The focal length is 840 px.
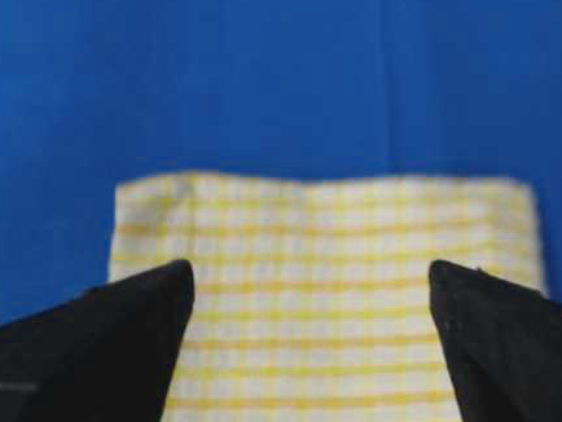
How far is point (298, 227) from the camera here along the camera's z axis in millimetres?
381

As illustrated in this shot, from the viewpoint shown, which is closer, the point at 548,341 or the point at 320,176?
the point at 548,341

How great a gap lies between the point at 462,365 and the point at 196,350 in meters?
0.23

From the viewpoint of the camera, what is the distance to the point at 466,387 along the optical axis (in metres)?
0.14

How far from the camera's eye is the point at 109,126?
1.415ft

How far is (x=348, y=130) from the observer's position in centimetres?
41.8

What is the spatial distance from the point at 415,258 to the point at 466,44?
143mm

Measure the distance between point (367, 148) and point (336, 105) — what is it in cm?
3.1

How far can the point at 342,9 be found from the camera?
0.47 m

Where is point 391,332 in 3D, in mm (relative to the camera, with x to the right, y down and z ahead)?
(46, 50, 347)

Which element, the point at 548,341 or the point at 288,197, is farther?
the point at 288,197

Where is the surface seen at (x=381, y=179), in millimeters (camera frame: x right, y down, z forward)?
(48, -15, 400)

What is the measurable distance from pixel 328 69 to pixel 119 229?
0.14 m

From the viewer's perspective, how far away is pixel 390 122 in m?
0.42

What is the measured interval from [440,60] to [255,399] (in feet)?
0.68

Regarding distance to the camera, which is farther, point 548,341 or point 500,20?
point 500,20

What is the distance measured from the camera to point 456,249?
359 millimetres

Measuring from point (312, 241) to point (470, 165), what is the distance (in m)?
0.09

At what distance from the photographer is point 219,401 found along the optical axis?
1.112ft

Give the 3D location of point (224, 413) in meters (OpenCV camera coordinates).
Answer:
(-0.023, 0.081, 0.336)

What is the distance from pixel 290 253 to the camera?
14.71 inches
